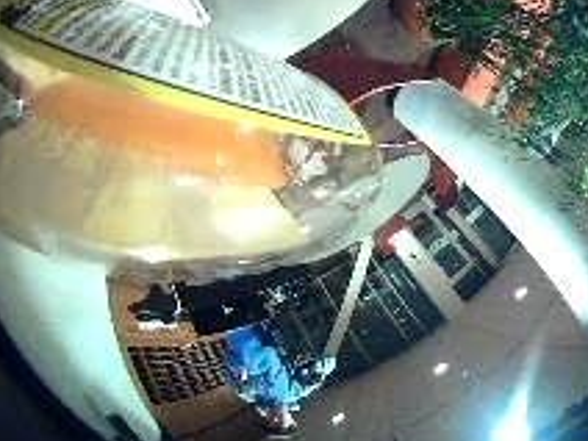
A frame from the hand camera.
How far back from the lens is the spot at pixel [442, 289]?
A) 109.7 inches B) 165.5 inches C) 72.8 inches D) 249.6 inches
B
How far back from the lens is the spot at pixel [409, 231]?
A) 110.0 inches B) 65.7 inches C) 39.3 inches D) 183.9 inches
D
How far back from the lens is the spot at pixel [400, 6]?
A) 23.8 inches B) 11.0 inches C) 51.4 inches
A
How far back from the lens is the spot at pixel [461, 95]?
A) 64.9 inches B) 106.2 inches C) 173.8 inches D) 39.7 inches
D
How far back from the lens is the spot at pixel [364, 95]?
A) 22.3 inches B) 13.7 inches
B
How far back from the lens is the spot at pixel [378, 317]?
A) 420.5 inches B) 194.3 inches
B
